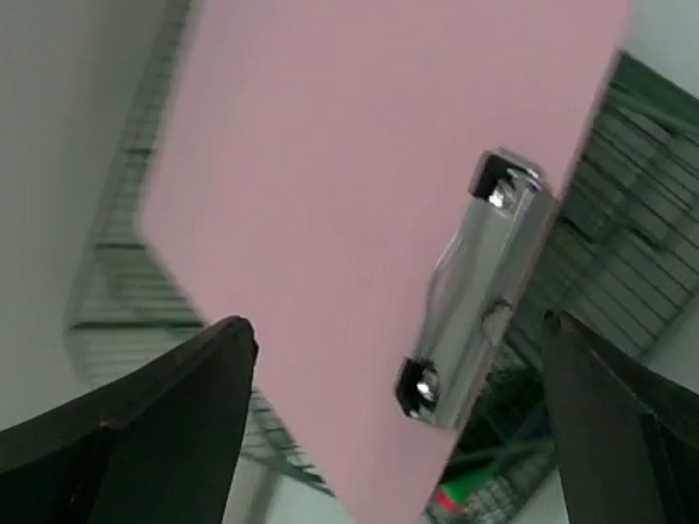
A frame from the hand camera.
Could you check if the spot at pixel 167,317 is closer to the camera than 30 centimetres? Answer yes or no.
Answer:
No.
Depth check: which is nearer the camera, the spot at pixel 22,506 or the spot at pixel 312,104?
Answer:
spot at pixel 22,506
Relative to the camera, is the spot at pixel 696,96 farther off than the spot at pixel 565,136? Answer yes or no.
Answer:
Yes.
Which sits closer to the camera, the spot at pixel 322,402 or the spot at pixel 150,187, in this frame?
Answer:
spot at pixel 322,402
